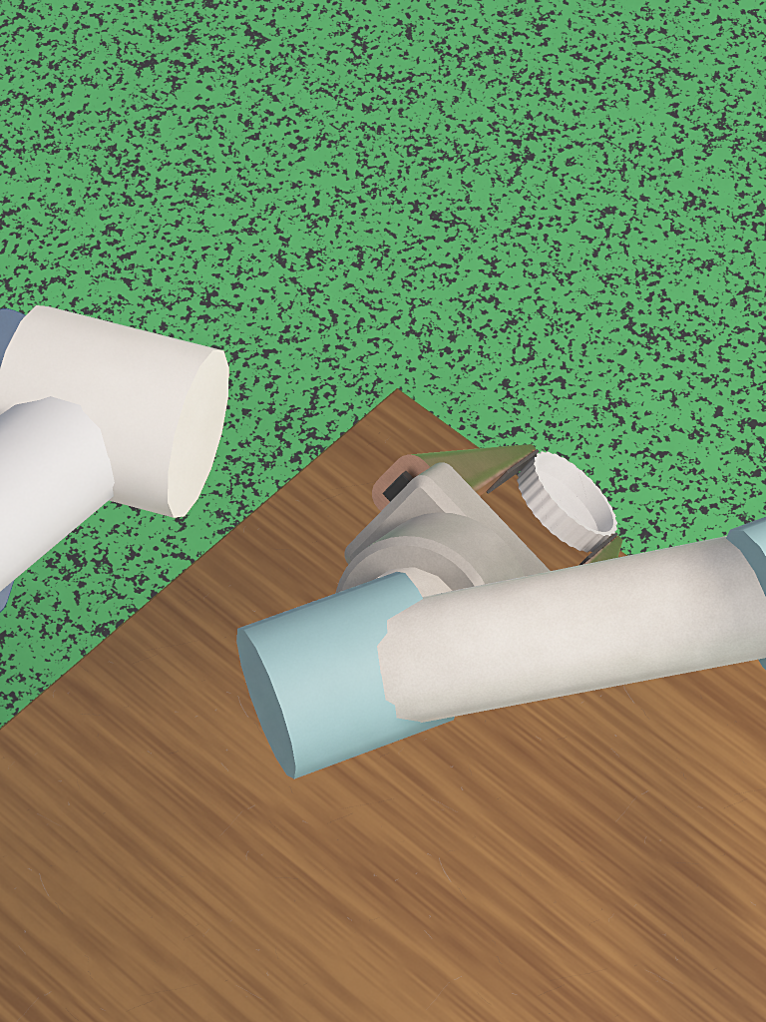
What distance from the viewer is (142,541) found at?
2841 millimetres

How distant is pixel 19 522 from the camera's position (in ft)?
3.876

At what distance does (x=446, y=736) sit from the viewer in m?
1.645

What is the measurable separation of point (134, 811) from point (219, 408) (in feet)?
1.393

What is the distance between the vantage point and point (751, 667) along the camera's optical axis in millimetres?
1669

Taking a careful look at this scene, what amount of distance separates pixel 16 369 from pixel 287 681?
8.49 inches

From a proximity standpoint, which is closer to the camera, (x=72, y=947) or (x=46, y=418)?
(x=46, y=418)

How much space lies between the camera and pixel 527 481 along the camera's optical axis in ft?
4.395

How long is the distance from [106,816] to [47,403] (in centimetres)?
46.3

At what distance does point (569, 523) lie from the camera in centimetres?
133.1

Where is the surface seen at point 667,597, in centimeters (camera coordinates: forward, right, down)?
(105.2, 10.1, 3.1)

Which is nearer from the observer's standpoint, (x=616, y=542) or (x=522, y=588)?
(x=522, y=588)

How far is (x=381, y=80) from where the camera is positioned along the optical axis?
3188mm

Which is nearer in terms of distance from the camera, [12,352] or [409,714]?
[409,714]

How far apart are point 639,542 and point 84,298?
0.628 m

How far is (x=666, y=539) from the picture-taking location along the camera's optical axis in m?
2.834

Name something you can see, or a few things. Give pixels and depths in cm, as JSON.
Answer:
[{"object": "cap", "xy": [567, 502], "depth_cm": 136.3}]

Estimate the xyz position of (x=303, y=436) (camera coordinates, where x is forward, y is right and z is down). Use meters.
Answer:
(2.911, -0.078, -0.073)
